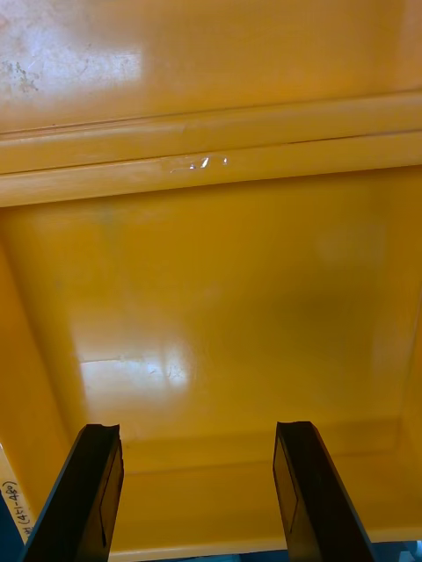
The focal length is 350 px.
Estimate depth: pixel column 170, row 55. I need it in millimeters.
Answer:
approx. 199 millimeters
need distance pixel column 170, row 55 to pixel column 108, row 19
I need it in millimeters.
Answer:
approx. 38 millimeters
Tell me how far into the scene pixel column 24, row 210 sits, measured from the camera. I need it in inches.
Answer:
approx. 9.1 inches
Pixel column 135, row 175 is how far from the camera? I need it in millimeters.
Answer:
approx. 161 millimeters
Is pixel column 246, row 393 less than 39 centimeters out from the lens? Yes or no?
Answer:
yes
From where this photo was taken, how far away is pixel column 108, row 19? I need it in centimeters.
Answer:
approx. 19.2 centimeters
